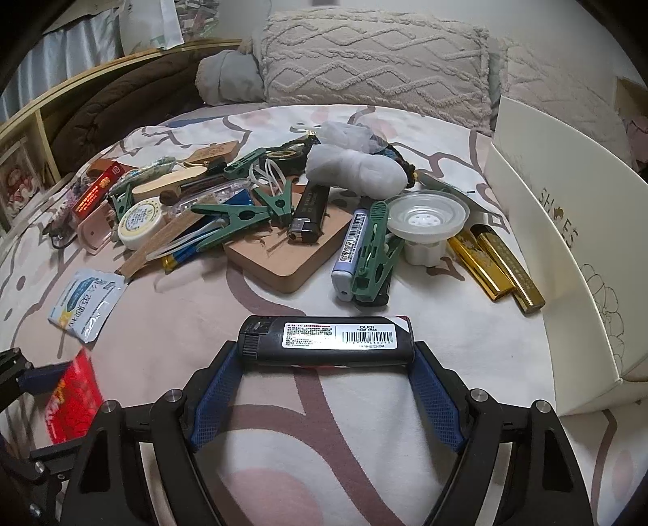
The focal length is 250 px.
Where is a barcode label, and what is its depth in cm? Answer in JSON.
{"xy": [349, 336], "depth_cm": 10.7}
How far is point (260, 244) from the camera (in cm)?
14.7
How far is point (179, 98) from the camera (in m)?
0.59
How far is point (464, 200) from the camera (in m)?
0.15
